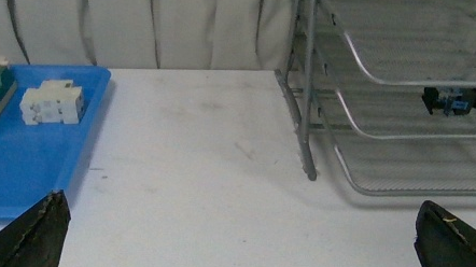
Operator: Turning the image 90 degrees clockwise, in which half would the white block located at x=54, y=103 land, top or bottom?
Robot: top
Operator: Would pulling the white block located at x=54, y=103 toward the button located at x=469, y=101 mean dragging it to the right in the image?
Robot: yes
